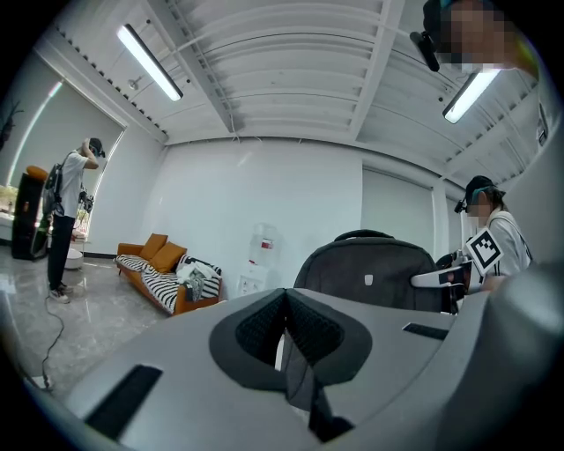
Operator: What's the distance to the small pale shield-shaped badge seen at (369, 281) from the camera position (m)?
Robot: Approximately 0.24 m
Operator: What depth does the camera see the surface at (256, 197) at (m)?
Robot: Approximately 1.74 m
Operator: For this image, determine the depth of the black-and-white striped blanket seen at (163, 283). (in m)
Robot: Approximately 1.10 m
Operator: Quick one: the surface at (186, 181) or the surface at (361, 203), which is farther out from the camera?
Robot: The surface at (186, 181)
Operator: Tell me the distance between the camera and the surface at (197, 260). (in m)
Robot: Approximately 1.63 m
